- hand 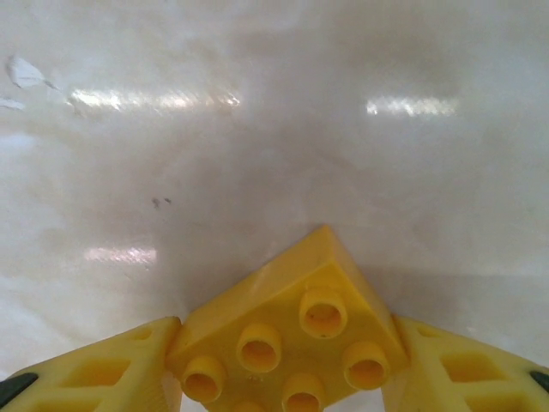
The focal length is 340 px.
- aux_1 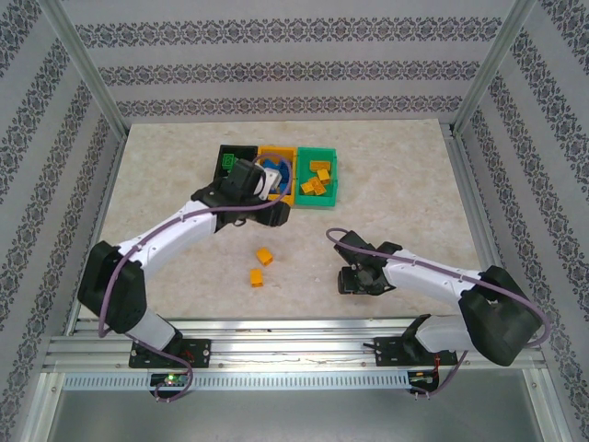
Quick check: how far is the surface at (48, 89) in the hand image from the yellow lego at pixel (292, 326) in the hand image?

Approximately 7.8 cm

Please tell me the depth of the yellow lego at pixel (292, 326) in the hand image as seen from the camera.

Approximately 7.1 cm

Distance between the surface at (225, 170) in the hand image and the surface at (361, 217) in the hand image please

Approximately 3.5 cm

